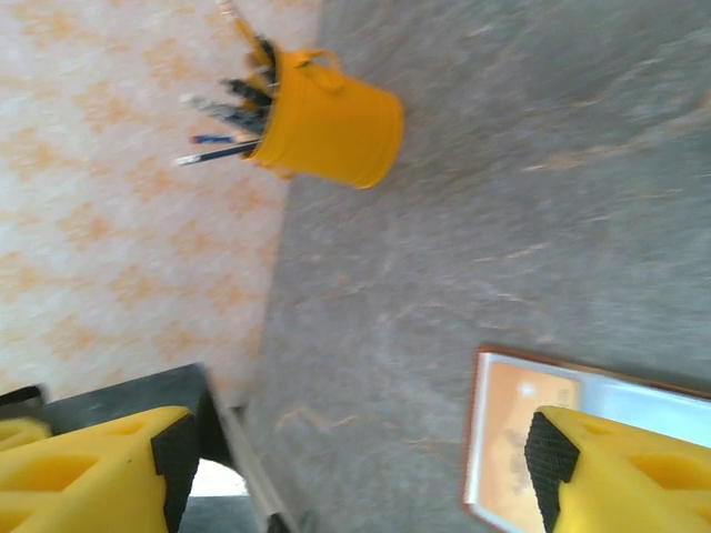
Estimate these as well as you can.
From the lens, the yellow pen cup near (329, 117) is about 33.8cm away.
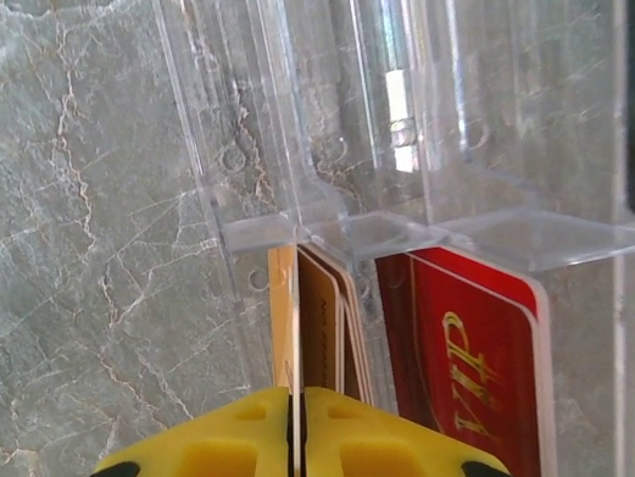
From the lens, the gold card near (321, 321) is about 10.0cm away.
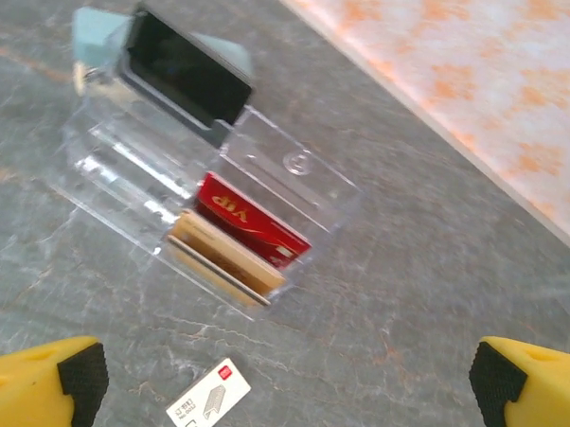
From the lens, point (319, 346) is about 32.1cm away.
